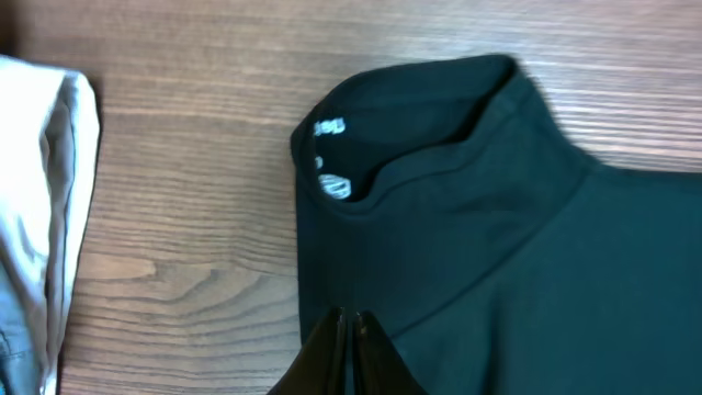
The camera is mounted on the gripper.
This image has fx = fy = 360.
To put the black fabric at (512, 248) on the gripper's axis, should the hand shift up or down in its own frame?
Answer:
Down
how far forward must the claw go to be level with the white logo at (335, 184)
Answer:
Approx. 4.5 inches
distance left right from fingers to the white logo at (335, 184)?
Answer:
0.4 inches to the left
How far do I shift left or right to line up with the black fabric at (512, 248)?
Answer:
3.6 inches to the right
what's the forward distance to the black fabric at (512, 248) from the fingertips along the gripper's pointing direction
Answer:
Approx. 3.9 inches
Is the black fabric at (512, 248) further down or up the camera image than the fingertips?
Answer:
Up
